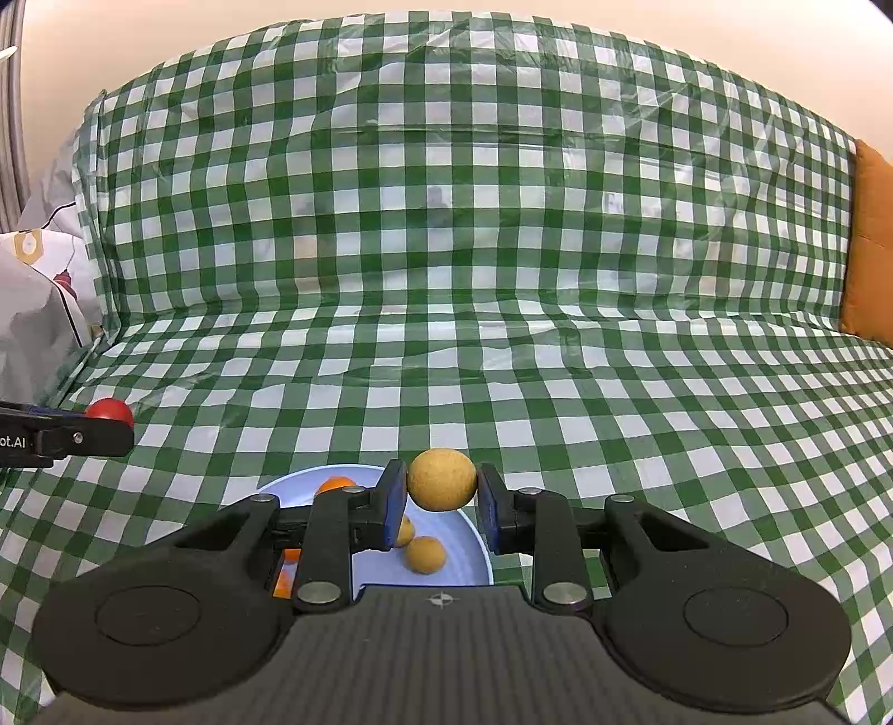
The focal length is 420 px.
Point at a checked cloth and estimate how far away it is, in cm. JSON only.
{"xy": [562, 255], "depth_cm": 56.6}
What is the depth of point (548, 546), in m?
0.072
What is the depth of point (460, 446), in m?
0.373
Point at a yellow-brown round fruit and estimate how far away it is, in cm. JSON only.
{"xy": [441, 482], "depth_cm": 13.6}
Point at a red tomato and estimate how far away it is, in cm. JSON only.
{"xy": [110, 409], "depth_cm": 16.9}
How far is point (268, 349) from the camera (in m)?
0.494
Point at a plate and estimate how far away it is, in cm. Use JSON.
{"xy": [466, 567], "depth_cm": 26.7}
